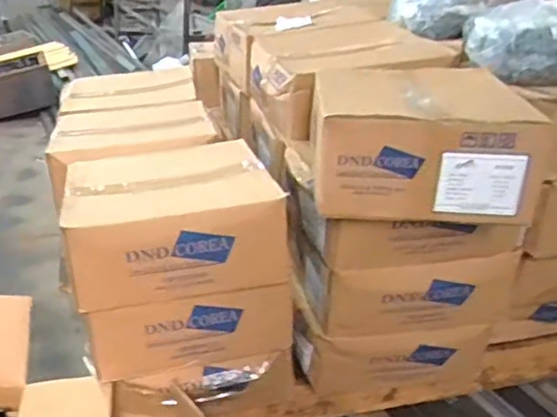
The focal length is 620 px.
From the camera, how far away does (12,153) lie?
7.345 feet

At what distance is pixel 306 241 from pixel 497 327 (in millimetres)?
372

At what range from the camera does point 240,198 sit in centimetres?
83.1

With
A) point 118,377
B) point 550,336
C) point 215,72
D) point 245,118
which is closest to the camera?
point 118,377

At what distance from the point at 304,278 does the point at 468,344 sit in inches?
11.83

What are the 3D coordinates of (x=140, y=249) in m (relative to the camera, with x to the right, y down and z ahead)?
(-0.186, 0.056, 0.812)

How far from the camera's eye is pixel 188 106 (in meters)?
1.284

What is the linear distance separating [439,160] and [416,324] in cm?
32.8

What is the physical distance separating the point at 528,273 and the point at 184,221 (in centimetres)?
60.6

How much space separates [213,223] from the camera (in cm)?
82.2

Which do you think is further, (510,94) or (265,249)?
(510,94)

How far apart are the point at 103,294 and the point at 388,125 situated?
436 mm

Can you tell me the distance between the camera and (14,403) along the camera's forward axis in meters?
0.894

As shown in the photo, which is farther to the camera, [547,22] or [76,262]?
[547,22]

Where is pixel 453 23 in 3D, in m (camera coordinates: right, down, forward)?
(0.322, -0.350, 1.256)

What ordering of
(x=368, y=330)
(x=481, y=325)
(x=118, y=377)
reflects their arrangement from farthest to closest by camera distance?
(x=481, y=325), (x=368, y=330), (x=118, y=377)

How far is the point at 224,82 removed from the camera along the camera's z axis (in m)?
1.508

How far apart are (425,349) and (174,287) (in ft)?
1.481

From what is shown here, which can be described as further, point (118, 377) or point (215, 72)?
point (215, 72)

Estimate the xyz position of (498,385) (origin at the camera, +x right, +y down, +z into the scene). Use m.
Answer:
(0.408, 0.337, 1.243)

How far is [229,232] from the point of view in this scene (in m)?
0.834

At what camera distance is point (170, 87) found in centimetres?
140.0

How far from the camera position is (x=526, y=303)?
114.9 centimetres
